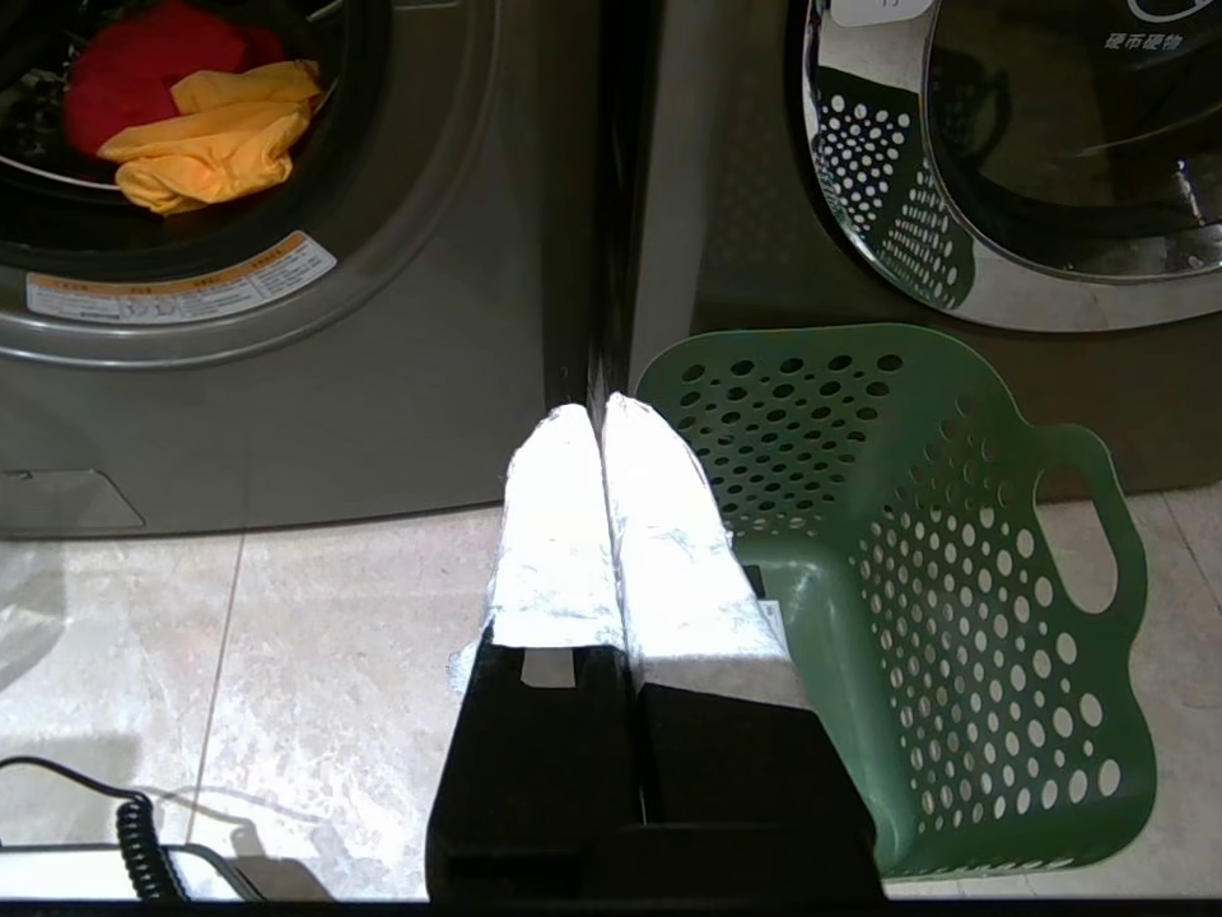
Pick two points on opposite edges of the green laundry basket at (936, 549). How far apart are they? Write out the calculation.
Actual size: about 38.0 cm
Endpoints: (824, 329), (1095, 860)
Size in pixels = sqrt((1095 - 824)^2 + (860 - 329)^2) = 596 px
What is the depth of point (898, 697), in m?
0.74
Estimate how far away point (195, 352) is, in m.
0.66
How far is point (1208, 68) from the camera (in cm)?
46.5
